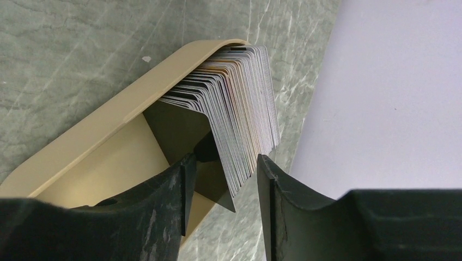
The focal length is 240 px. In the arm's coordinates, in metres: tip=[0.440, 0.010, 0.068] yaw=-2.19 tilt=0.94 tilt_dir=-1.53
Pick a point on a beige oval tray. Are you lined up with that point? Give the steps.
Beige oval tray: at (104, 156)
Going straight down, the gripper lands at: (226, 158)
Offset right in the picture ≈ -0.053 m
Offset up in the picture ≈ 0.002 m
Picture right, in the arm's axes = (cos(yaw), sin(yaw)) = (cos(-2.19), sin(-2.19)) = (-0.580, -0.814)
Picture up, in the arm's axes = (-sin(yaw), cos(yaw)) = (0.814, -0.580)
Move = offset right × picture right + offset up × picture up = -0.053 × (-0.580, -0.814) + 0.002 × (0.814, -0.580) = (0.032, 0.042) m
Goal = tip + move = (0.440, 0.010) + (0.032, 0.042) = (0.472, 0.052) m
Distance to move = √(0.032² + 0.042²) = 0.053 m
Lined up (within 0.02 m)? 0.053 ≥ 0.02, so no
